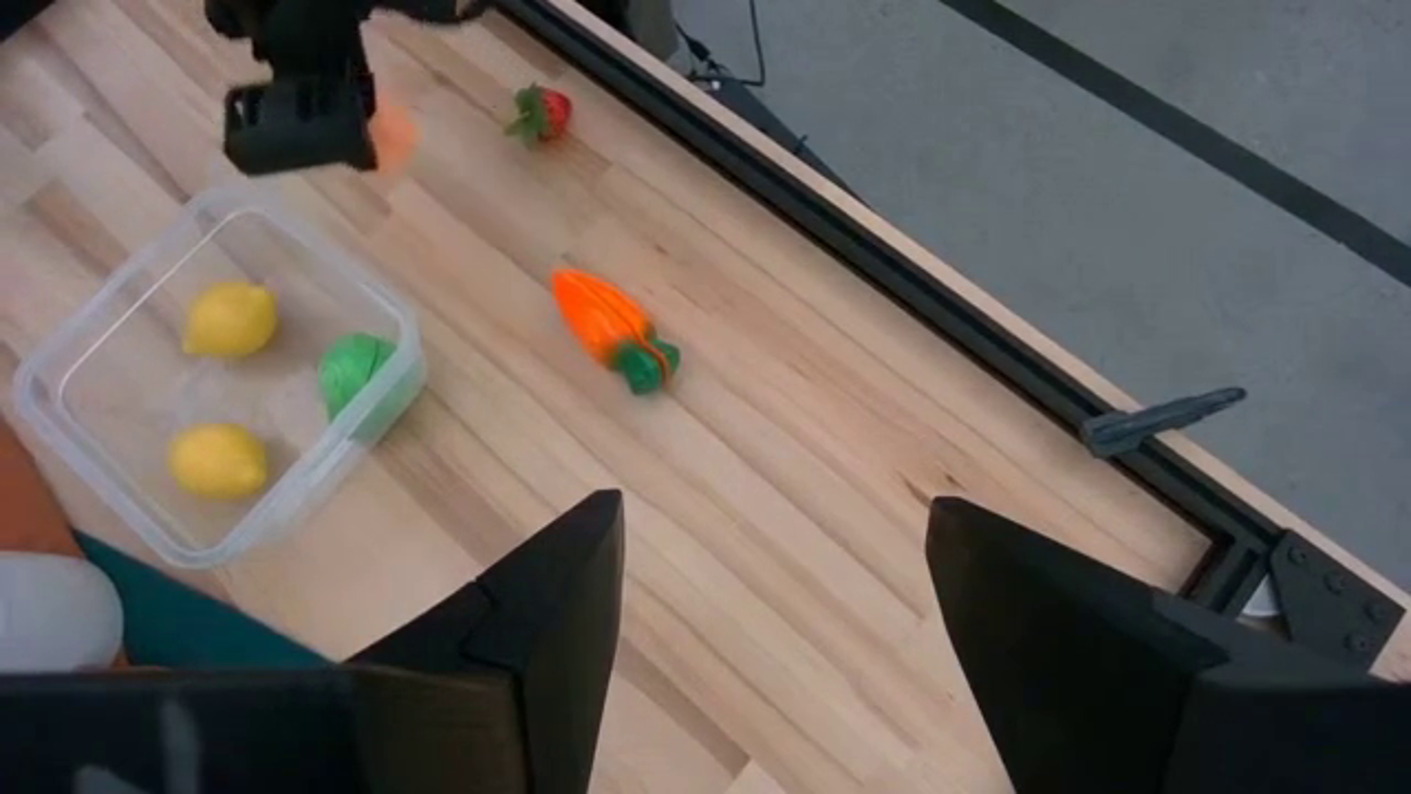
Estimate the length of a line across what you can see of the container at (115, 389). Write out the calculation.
True size: about 17.6 cm
Opposite edges: (104, 501), (348, 256)
Size in the image = sqrt((348 - 104)^2 + (501 - 256)^2) = 346 px
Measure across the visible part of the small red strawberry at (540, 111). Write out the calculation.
True size: about 3.7 cm
Opposite edges: (530, 145), (548, 88)
Size in the image = sqrt((548 - 530)^2 + (145 - 88)^2) = 60 px
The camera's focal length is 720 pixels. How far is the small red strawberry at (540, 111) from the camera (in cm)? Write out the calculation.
Distance = focal length * true size / size in the image = 720 * 3.7 / 60 = 44.4 cm
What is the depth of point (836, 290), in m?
0.438
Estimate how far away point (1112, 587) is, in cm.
7.6
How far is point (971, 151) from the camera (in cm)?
138.1
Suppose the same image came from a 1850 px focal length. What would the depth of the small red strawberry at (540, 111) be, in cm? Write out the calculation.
Distance = focal length * true size / size in the image = 1850 * 3.7 / 60 = 114.1 cm
